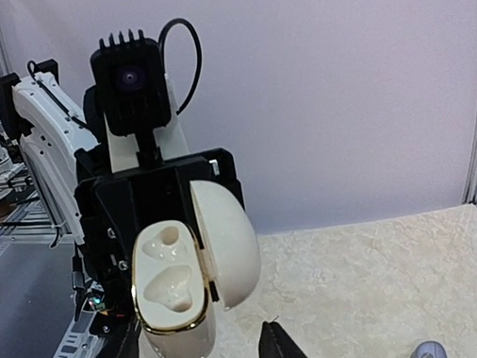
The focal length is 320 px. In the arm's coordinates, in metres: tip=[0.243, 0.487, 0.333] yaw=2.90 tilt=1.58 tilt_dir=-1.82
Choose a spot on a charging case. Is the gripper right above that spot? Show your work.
Charging case: at (175, 271)
Spot straight below the gripper: (198, 339)
Gap right in the picture ≈ -0.003 m
Gap up in the picture ≈ 0.014 m
Picture right, in the arm's axes = (cos(yaw), sin(yaw)) = (cos(2.90), sin(2.90)) = (-0.971, 0.239)
Picture up, in the arm's axes = (-sin(yaw), cos(yaw)) = (-0.239, -0.971)
Move = gap right × picture right + gap up × picture up = -0.003 × (-0.971, 0.239) + 0.014 × (-0.239, -0.971) = (0.000, -0.014) m
New position = tip + move = (0.243, 0.487) + (0.000, -0.014) = (0.243, 0.473) m
Distance to move = √(0.000² + (-0.014)²) = 0.014 m
Lined up (within 0.02 m)? 0.014 < 0.02, so yes
